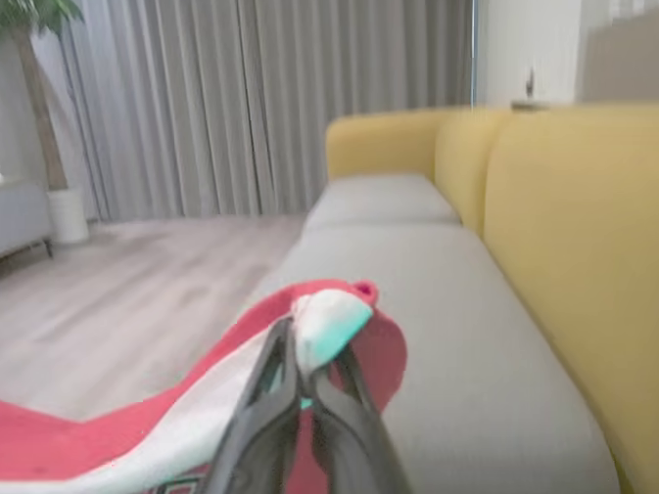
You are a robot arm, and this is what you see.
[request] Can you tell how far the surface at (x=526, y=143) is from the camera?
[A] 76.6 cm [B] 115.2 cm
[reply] [B] 115.2 cm
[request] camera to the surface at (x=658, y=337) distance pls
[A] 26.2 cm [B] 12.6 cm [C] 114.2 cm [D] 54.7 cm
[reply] [D] 54.7 cm
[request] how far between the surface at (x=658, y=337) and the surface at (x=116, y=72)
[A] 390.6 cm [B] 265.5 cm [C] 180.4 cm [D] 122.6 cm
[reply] [A] 390.6 cm
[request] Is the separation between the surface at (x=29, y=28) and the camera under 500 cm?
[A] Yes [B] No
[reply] [A] Yes
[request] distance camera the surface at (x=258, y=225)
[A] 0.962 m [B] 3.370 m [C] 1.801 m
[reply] [B] 3.370 m
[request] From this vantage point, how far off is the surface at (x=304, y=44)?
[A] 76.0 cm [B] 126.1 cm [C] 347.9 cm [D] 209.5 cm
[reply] [C] 347.9 cm
